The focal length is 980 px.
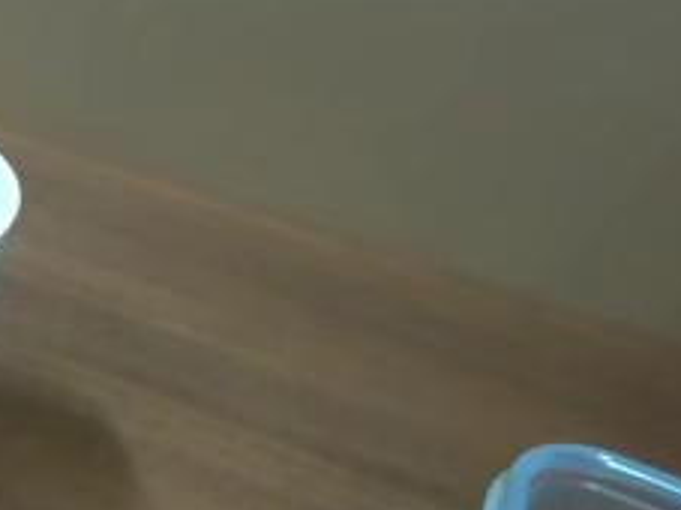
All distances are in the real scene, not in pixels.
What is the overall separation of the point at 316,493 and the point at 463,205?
10.57 inches

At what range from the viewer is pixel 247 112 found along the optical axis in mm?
623

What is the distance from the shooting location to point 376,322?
556mm

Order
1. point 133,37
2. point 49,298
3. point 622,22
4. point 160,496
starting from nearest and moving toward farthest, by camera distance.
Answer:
point 160,496, point 49,298, point 622,22, point 133,37

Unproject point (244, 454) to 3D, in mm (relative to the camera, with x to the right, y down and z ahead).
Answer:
(-42, 85, 419)

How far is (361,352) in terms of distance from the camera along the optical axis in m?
0.525

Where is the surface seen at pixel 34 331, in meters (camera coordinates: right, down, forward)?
(-0.145, 0.037, 0.448)

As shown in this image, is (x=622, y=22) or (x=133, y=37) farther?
(x=133, y=37)

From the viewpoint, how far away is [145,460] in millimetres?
394

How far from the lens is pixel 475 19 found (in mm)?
582

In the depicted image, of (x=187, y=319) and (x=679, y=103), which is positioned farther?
(x=679, y=103)

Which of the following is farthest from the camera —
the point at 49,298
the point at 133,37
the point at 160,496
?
the point at 133,37

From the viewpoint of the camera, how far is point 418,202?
63.3 centimetres

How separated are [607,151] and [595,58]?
5.6cm

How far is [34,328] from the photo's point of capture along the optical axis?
45.1 cm

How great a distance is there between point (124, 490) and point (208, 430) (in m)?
0.058

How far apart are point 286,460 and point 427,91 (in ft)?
0.882

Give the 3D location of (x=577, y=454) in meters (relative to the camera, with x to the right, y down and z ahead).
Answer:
(0.076, 0.066, 0.344)

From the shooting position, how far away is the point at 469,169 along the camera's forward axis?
0.620 meters

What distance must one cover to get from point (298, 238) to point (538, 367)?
0.533 feet

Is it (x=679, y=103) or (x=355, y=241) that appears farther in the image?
(x=355, y=241)

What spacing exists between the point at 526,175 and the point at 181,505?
0.328m

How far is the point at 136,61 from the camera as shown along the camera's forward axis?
619 mm
